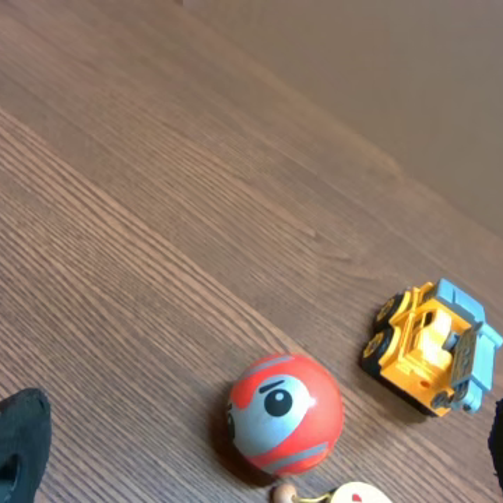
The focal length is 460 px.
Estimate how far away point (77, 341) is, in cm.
24.0
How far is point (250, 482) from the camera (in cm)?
23.1
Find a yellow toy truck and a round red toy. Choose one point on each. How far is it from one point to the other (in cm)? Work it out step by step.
Yellow toy truck: pixel (432, 348), depth ≈ 28.0 cm
Round red toy: pixel (287, 407), depth ≈ 20.7 cm
Gap across the image ≈ 9.3 cm
Depth gap = 28.0 − 20.7 = 7.3 cm
Distance = √(gap across the image² + depth gap²) = √(9.3² + 7.3²) = 11.8 cm
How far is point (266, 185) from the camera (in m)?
0.42
